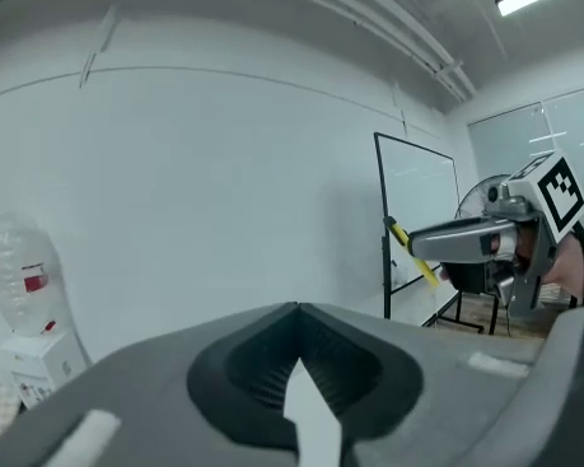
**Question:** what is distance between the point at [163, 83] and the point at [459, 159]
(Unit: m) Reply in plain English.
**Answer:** Going straight from the point at [163, 83] to the point at [459, 159] covers 3.318 meters.

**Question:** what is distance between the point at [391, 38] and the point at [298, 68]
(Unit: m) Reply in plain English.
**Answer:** Going straight from the point at [391, 38] to the point at [298, 68] covers 0.902 meters.

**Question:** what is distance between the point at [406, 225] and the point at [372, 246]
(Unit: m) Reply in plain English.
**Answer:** Going straight from the point at [406, 225] to the point at [372, 246] covers 0.342 meters.

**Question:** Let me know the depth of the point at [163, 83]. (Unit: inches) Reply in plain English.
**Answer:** The point at [163, 83] is at a depth of 27.3 inches.

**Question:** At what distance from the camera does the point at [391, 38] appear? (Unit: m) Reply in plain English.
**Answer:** The point at [391, 38] lies at roughly 0.982 meters from the camera.

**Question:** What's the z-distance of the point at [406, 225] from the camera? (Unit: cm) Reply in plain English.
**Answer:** The z-distance from the camera to the point at [406, 225] is 100.5 centimeters.

